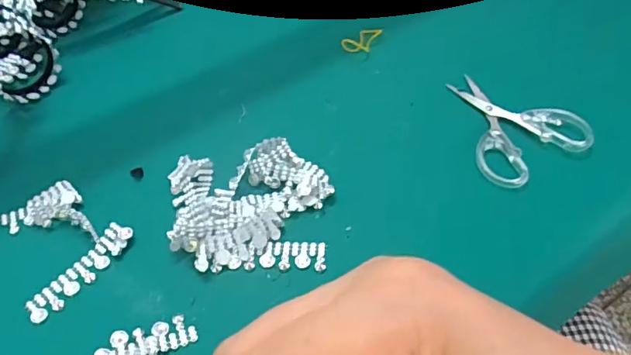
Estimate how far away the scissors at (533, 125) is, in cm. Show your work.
Edges: (445, 86), (594, 137)
True size across the line of sight ≈ 12.3 cm
Size in the image = √((594 - 445)² + (137 - 86)²) = 157 px
Focal length ≈ 500 px
Distance from the camera = focal length × true size / size in the image = 500 × 12.3 / 157 = 39.2 cm
